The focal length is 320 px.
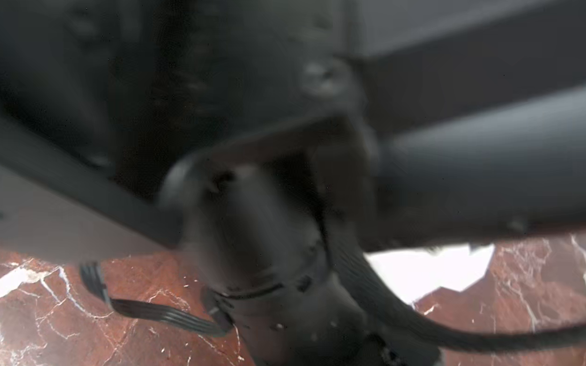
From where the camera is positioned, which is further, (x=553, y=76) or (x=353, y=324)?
(x=353, y=324)

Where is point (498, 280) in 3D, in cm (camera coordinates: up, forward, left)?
(-9.3, 34.1, -20.1)

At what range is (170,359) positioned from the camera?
0.603 ft

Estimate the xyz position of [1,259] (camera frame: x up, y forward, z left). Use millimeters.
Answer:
(-44, 167, 179)

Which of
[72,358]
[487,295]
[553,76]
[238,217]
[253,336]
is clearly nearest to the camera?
[553,76]

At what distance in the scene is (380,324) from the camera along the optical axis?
135 millimetres

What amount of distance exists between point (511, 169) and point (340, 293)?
7.0 centimetres

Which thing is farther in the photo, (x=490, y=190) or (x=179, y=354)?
(x=179, y=354)

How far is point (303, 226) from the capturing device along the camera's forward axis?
0.09 m

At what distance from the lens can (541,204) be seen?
6.3 cm

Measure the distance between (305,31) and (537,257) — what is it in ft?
1.40

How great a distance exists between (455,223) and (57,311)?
0.697ft

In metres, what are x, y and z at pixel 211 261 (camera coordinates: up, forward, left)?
(-0.022, 0.089, 0.024)

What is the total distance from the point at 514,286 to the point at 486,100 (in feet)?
1.21

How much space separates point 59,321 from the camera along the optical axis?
166 millimetres

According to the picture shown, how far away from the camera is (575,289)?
38.4 centimetres

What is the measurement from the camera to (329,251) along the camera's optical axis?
0.10 meters

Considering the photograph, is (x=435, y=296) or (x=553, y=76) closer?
(x=553, y=76)

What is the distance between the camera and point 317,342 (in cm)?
11.7

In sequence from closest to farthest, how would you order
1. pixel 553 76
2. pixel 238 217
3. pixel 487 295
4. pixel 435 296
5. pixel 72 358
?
pixel 553 76 < pixel 238 217 < pixel 72 358 < pixel 435 296 < pixel 487 295

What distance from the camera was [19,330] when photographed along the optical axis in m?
0.16

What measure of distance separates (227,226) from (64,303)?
16.4cm

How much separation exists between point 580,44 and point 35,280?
241 millimetres
